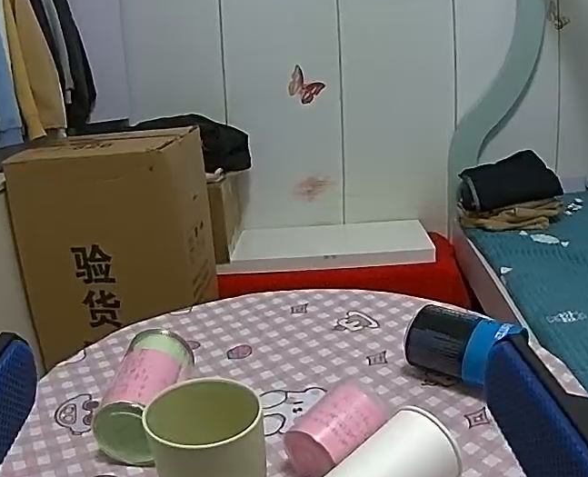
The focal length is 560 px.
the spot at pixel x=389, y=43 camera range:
1.79 metres
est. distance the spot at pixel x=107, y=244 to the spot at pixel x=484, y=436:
1.04 metres
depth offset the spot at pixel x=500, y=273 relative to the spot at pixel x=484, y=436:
0.98 metres
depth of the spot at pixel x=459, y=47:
1.78 metres
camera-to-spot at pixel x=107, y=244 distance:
1.28 metres
